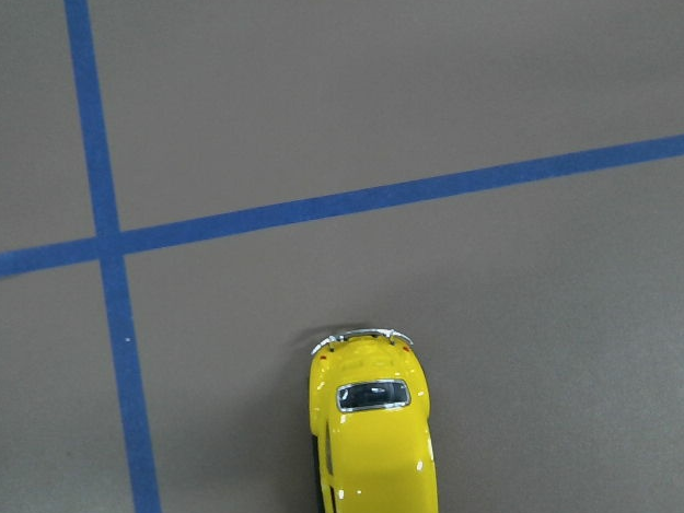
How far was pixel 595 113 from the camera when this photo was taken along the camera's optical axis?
23.8cm

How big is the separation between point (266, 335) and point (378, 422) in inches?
2.60

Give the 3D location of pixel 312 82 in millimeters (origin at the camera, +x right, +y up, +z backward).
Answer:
(-14, 80, -232)

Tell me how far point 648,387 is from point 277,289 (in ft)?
0.554

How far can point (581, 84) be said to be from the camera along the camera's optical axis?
24.0 centimetres

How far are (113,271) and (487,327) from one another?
6.41 inches

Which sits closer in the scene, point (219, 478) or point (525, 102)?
point (219, 478)

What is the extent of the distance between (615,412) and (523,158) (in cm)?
12.0

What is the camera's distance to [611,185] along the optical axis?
0.233m

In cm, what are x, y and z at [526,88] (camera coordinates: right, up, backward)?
(8.7, 8.0, -23.8)

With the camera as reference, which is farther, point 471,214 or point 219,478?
point 471,214

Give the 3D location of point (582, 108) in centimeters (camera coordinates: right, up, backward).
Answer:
(11.4, 7.0, -23.8)

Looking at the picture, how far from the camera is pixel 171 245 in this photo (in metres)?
0.218

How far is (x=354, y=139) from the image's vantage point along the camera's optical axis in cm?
22.9

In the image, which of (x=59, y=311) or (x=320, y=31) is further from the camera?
(x=320, y=31)

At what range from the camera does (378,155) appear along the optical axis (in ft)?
0.750

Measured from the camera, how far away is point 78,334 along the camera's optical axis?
210 millimetres

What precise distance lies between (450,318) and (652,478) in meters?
0.111

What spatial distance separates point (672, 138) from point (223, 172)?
8.29 inches

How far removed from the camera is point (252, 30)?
235 mm

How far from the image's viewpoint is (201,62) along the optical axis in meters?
0.231
